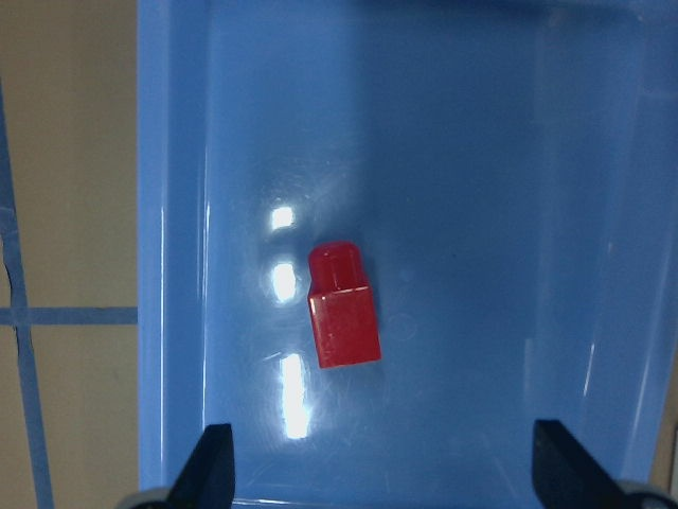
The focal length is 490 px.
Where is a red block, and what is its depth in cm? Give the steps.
Location: (340, 296)
Edge pixels: (331, 243), (351, 364)
Apparent size = sqrt((351 - 331)^2 + (364 - 243)^2) = 123 px
True size ≈ 5.9 cm
Distance from the camera = focal length * true size / apparent size = 490 * 5.9 / 123 = 23.5 cm
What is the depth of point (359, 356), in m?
0.235
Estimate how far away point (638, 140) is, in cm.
24.6
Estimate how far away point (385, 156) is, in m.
0.249
